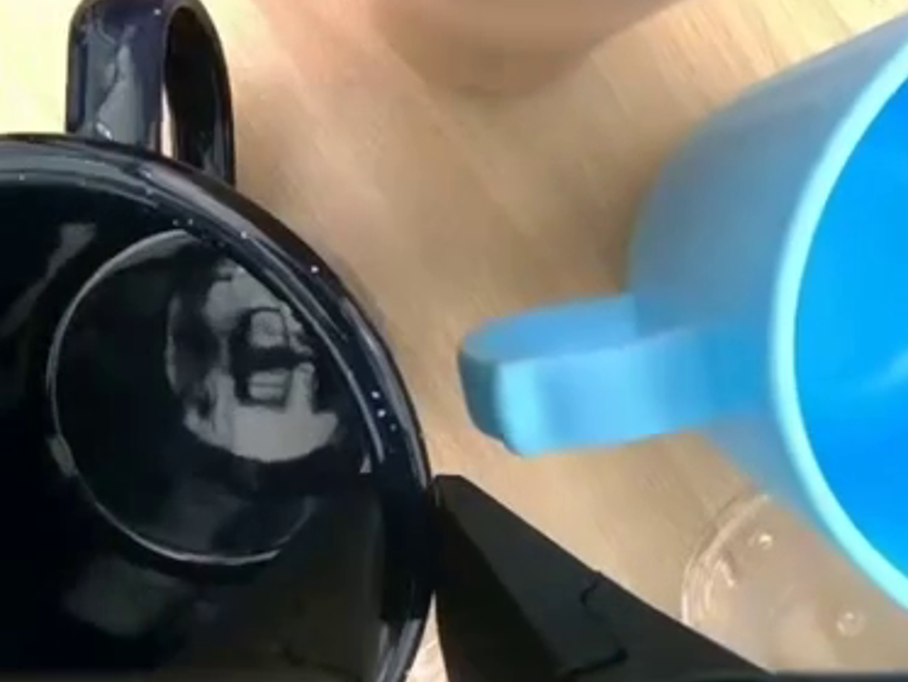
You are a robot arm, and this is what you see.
**Question:** Two claims: the black mug @ column 59, row 388 is to the left of the bright blue plastic mug @ column 870, row 315, or the black mug @ column 59, row 388 is to the right of the bright blue plastic mug @ column 870, row 315, from the camera's view. Which direction appears in the true claim: left or right?
**Answer:** left

**Question:** With sorted(objs, key=lambda o: o.x), would the bright blue plastic mug @ column 870, row 315 appear before or after a detection at the image's centre column?
**Answer:** after

**Question:** To find the black mug @ column 59, row 388 in a copy of this photo rotated 180 degrees, should you look on the left or right?
**Answer:** right

